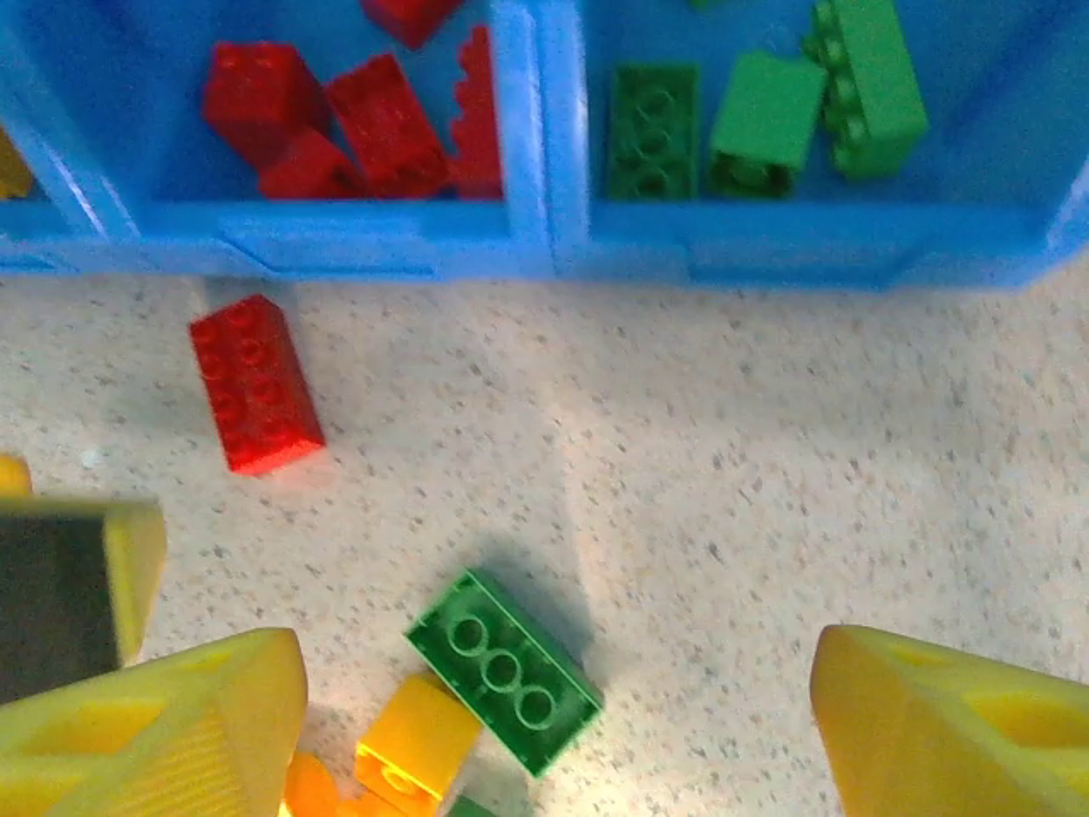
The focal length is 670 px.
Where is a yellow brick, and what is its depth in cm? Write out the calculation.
Pixel: (414, 753)
Edges: (379, 718), (456, 777)
Size in the image = sqrt((456 - 379)^2 + (777 - 718)^2) = 97 px
Actual size ≈ 3.1 cm
Depth = focal length * actual size / size in the image = 670 * 3.1 / 97 = 21.4 cm
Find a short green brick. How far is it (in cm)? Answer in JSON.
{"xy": [655, 97], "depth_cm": 24.4}
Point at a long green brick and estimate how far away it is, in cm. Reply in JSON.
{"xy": [875, 111], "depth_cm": 22.3}
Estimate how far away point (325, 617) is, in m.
0.250
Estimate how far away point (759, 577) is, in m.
0.234
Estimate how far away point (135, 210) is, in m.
0.219
